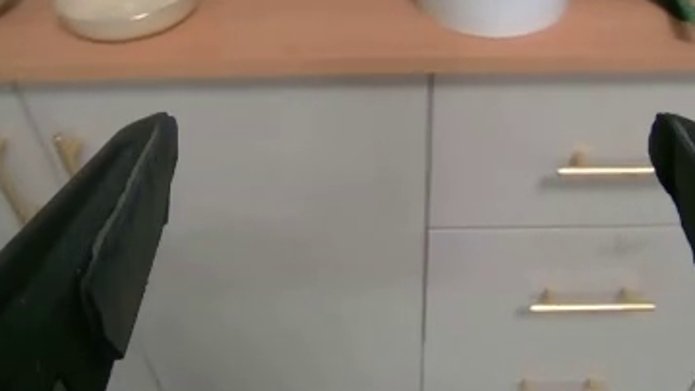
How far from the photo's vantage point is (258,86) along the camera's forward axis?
1.838ft

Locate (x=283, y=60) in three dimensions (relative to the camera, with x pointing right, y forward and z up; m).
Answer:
(-0.051, 0.517, 0.111)

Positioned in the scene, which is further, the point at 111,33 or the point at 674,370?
the point at 674,370

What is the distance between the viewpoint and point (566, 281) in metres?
0.737

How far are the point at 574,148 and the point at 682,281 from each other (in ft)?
0.884

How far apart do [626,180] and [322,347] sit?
0.443 meters

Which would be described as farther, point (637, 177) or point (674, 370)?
point (674, 370)

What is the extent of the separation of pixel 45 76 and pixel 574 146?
476 mm

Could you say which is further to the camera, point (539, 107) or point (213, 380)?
point (213, 380)

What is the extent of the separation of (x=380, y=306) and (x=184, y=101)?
13.96 inches

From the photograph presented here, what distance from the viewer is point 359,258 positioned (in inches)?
28.38

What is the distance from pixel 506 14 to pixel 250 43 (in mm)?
217

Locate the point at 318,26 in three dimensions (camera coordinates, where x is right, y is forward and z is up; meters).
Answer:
(-0.025, 0.556, 0.151)

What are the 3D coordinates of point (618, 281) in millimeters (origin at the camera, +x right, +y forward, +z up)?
(316, 736, -99)

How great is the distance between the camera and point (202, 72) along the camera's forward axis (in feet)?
1.740

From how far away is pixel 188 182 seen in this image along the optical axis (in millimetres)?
657

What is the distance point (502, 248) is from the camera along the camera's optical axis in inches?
27.51

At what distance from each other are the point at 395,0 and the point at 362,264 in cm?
29.8

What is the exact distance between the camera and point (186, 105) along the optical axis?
582 millimetres

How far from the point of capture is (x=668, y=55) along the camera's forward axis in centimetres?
50.9

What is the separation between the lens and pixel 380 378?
903 millimetres
